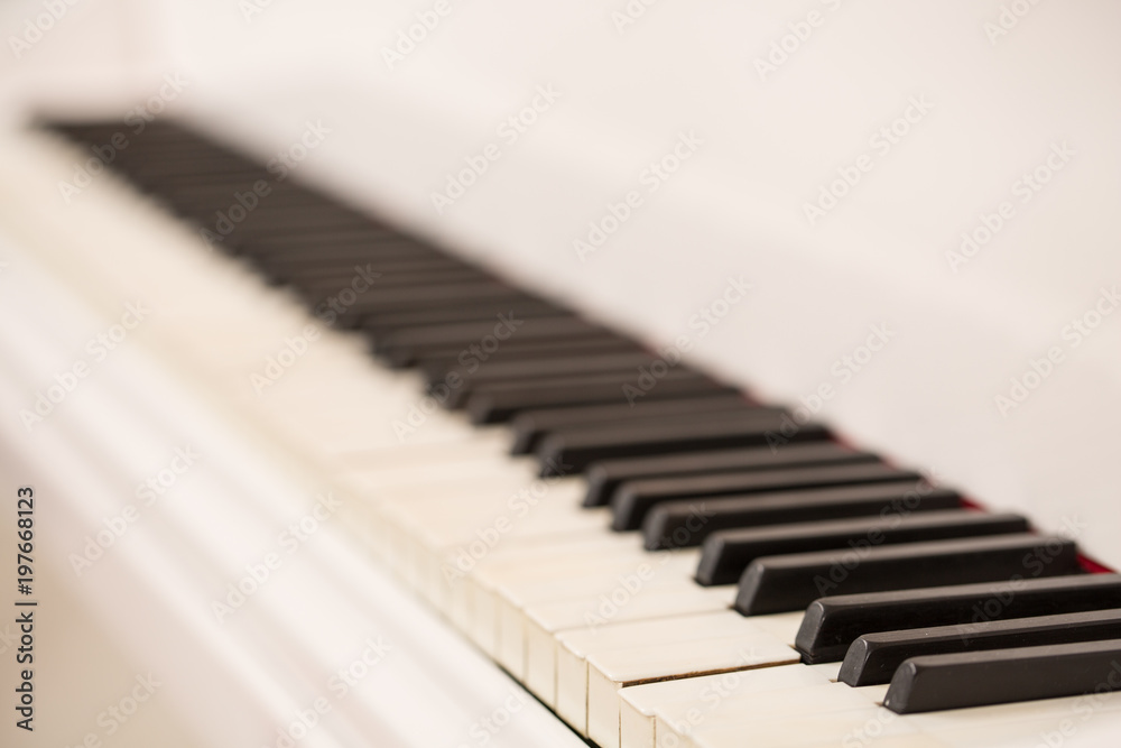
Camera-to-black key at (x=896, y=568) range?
Approximately 38.0 cm.
